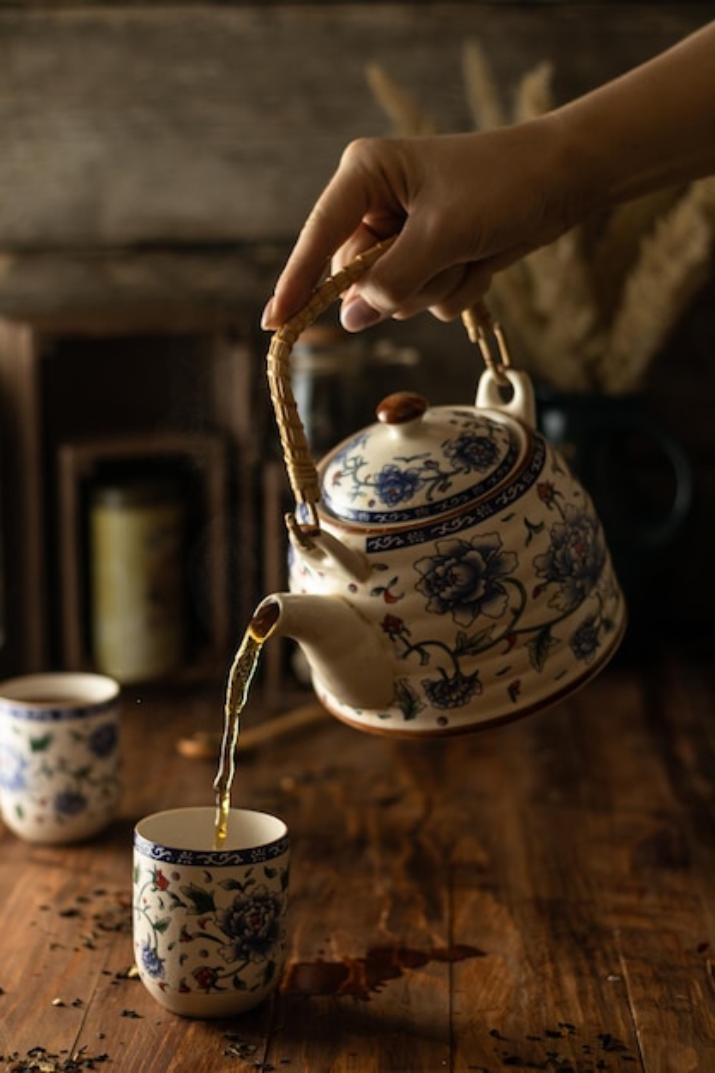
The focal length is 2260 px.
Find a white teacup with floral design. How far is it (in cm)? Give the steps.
Pixel: (210, 909)
Opposite edges: (210, 808), (210, 1017)
Size in the image = 1017 − 808 = 209 px
Actual size ≈ 8.8 cm
Depth = focal length × actual size ÷ size in the image = 2260 × 8.8 ÷ 209 = 95.2 cm
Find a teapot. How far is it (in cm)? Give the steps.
Pixel: (439, 552)
Opposite edges: (336, 275), (501, 720)
Size in the image = √((501 − 336)² + (720 − 275)²) = 475 px
Actual size ≈ 19.5 cm
Depth = focal length × actual size ÷ size in the image = 2260 × 19.5 ÷ 475 = 92.8 cm
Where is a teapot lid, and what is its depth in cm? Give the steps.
Pixel: (420, 463)
Opposite edges: (321, 491), (530, 434)
Size in the image = √((530 − 321)² + (491 − 434)²) = 217 px
Actual size ≈ 9.1 cm
Depth = focal length × actual size ÷ size in the image = 2260 × 9.1 ÷ 217 = 94.8 cm
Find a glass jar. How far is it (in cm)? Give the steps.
Pixel: (138, 578)
Opposite edges: (138, 479), (138, 681)
Size in the image = 681 − 479 = 202 px
Actual size ≈ 13.6 cm
Depth = focal length × actual size ÷ size in the image = 2260 × 13.6 ÷ 202 = 152.2 cm
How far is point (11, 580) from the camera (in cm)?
150.3
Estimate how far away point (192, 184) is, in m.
1.642
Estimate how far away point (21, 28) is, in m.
1.606
